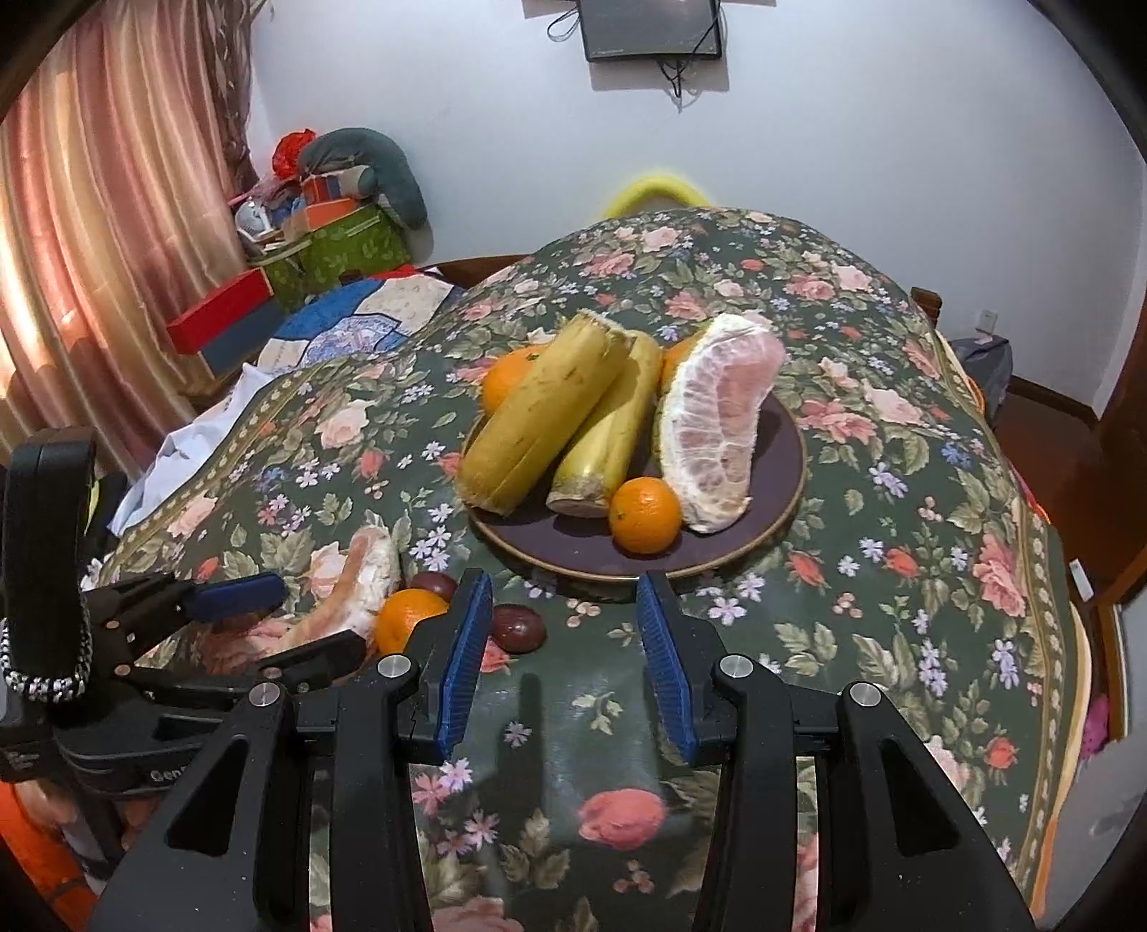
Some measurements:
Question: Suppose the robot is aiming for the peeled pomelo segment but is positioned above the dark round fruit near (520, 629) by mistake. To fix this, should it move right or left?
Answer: right

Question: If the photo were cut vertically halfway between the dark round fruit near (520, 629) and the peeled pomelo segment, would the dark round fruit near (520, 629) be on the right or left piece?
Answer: left

